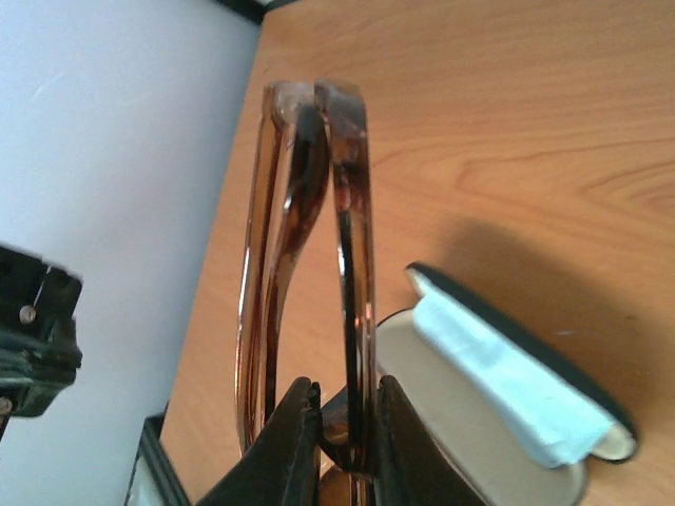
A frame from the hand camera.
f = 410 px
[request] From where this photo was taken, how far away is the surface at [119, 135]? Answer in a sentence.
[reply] Its depth is about 603 mm.
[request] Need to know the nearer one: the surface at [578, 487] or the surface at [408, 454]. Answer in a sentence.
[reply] I'd say the surface at [408, 454].
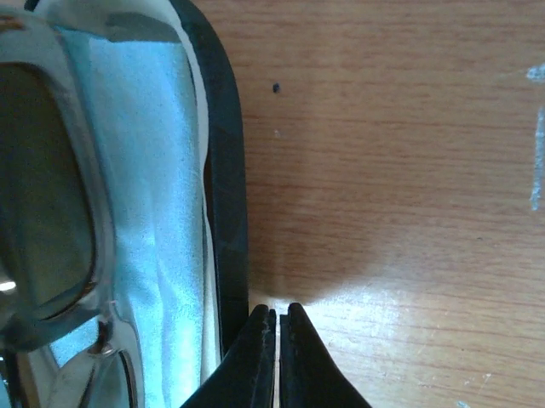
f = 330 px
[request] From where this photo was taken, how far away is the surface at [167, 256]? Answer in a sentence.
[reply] Its depth is about 108 mm.
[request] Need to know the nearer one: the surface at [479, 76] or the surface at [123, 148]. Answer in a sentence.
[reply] I'd say the surface at [479, 76].
